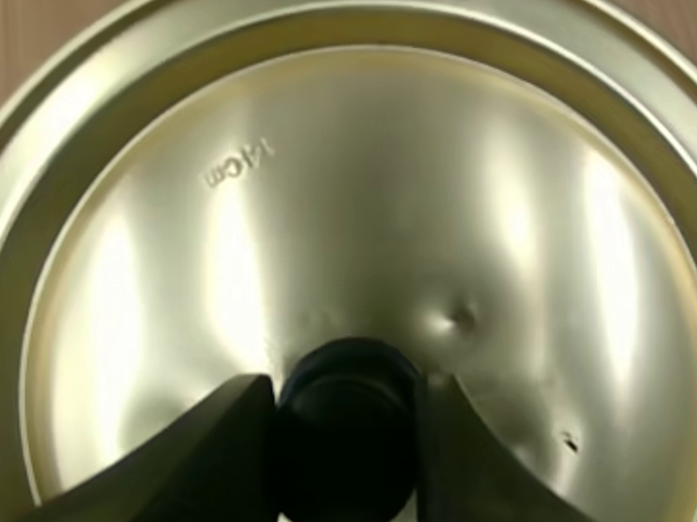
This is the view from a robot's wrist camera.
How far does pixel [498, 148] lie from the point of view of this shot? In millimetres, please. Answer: about 148 mm
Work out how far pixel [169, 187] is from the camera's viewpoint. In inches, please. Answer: about 6.2 in
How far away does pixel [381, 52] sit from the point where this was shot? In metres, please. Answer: about 0.152 m
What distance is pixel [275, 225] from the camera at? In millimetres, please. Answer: about 155 mm
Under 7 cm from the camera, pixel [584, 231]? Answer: nope
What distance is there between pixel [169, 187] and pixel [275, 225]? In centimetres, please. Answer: about 2.4 cm
